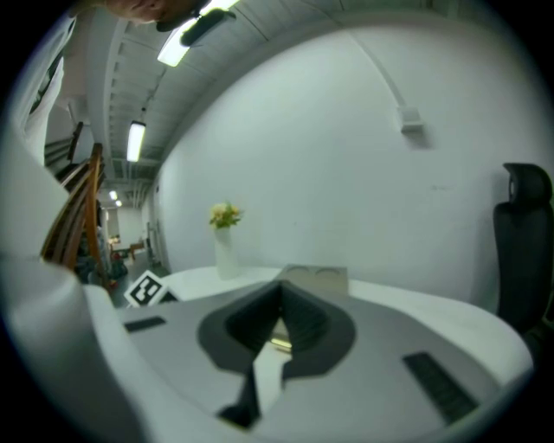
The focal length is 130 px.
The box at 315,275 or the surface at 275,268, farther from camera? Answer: surface at 275,268
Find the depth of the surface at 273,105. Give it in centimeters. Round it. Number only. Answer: 61
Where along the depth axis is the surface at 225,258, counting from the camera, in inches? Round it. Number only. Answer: 21
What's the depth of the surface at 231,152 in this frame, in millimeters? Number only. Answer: 803
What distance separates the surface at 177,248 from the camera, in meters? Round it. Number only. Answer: 1.55
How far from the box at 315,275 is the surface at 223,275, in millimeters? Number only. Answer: 388
